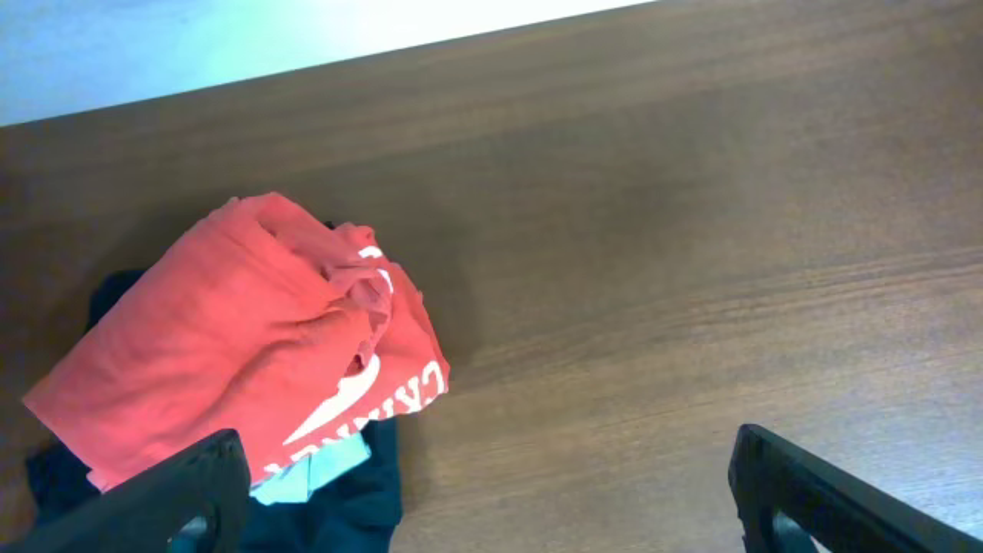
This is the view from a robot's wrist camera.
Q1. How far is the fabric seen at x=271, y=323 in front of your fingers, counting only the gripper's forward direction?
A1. 24.6 centimetres

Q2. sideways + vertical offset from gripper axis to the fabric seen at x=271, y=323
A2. 16.5 centimetres to the left; 12.1 centimetres down

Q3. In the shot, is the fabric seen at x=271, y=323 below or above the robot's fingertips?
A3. above

